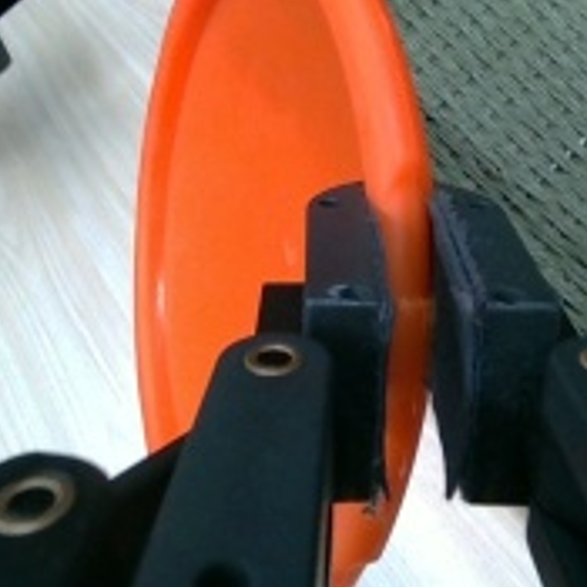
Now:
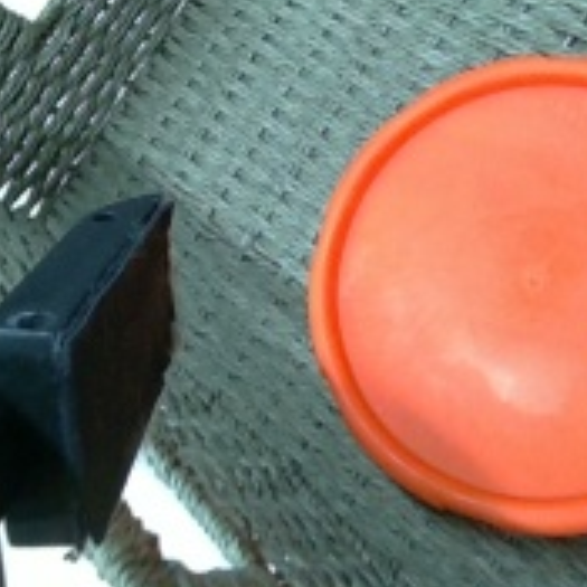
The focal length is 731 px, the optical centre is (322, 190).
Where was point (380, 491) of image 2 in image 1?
hidden
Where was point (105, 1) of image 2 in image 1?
out of view
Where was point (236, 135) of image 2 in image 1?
[434, 32]
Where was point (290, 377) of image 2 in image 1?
hidden
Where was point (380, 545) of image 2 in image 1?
hidden
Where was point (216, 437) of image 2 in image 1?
hidden
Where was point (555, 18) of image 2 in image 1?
out of view
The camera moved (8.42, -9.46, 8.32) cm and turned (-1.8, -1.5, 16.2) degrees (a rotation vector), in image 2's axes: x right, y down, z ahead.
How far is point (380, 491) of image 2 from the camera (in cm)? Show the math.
Same point in image 1: hidden, so can't triangulate
Depth: about 24.7 cm
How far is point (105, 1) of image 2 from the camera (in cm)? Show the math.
Same point in image 1: out of view, so can't triangulate
Depth: about 33.3 cm
